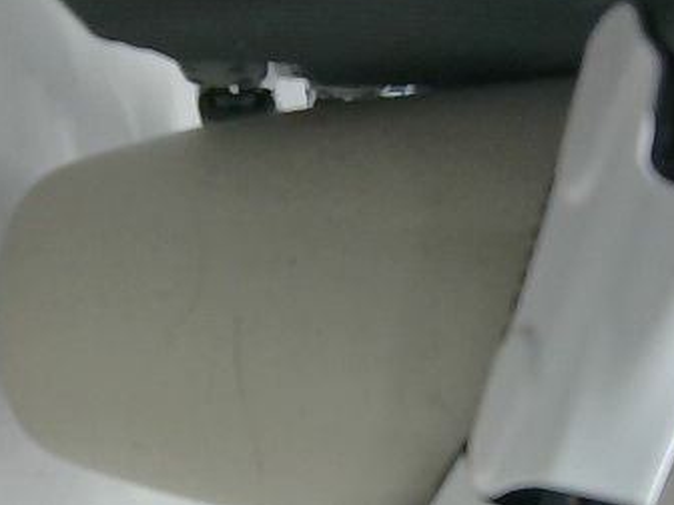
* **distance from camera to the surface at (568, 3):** 8 cm
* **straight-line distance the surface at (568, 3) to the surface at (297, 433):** 6 cm
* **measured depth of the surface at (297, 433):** 11 cm
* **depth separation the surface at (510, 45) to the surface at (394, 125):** 2 cm
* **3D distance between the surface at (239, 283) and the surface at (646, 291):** 6 cm
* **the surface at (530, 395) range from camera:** 8 cm
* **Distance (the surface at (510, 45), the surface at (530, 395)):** 4 cm
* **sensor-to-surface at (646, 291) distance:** 7 cm
